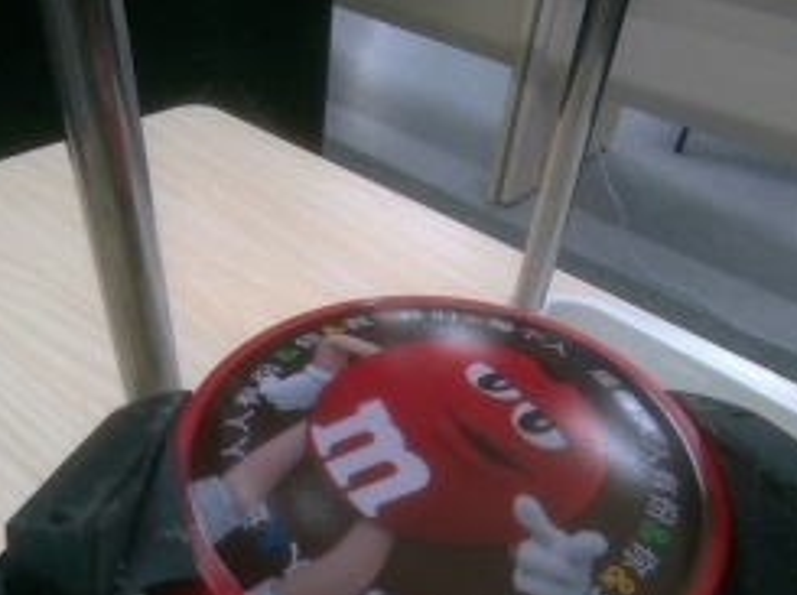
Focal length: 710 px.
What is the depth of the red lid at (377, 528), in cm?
7.6
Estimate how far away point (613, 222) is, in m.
1.795
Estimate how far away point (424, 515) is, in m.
0.075
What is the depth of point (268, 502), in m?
0.076
